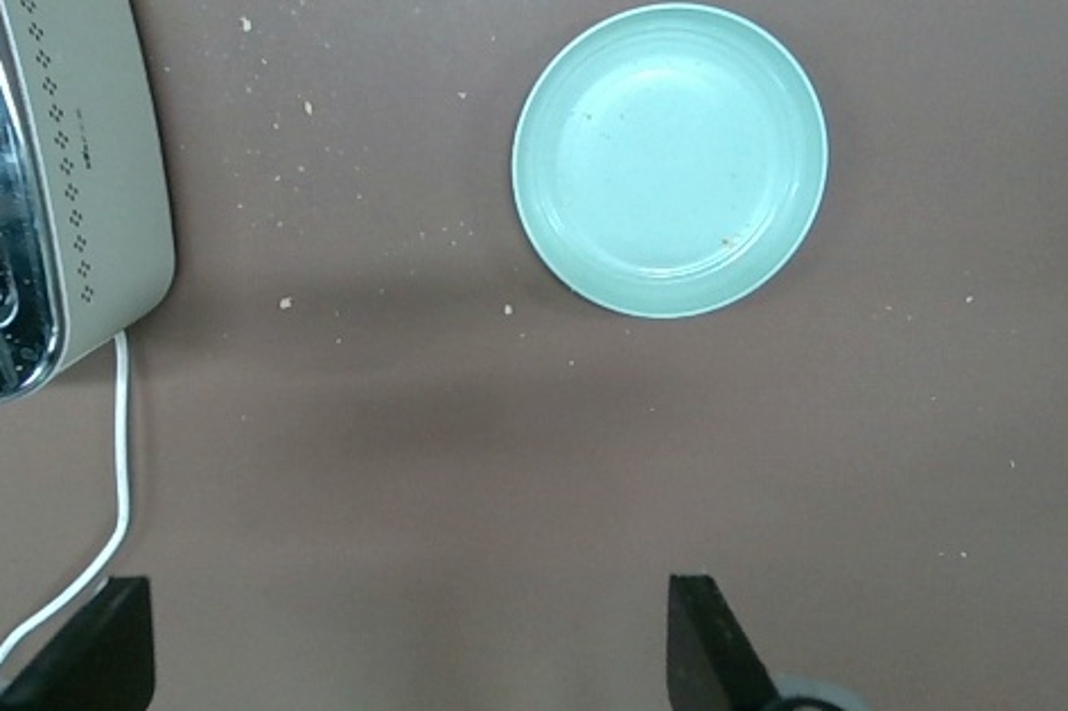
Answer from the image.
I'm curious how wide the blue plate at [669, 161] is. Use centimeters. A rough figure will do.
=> I'd put it at 20 centimeters.
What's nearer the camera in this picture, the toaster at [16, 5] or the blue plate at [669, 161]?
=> That's the toaster.
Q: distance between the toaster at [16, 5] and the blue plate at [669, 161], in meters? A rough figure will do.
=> Straight line: 0.38 meters.
